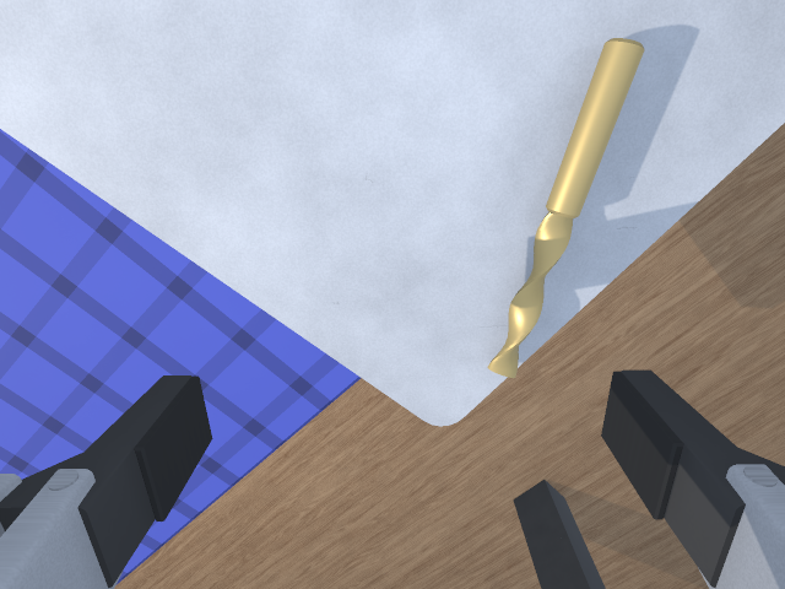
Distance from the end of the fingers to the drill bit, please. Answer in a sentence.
It's 8.7 centimeters.
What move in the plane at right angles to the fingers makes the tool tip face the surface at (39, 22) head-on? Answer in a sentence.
You'd go 11.1 centimeters left and 9.9 centimeters up.
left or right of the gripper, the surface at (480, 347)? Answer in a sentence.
It's right for the surface at (480, 347).
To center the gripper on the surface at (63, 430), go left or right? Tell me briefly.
Left, as far as I can tell.
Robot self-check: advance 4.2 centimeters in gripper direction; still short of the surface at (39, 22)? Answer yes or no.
Yes.
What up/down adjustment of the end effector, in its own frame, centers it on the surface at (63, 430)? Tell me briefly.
Roughly 5.4 centimeters down.
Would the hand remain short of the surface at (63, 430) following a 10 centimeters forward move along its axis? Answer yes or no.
No.
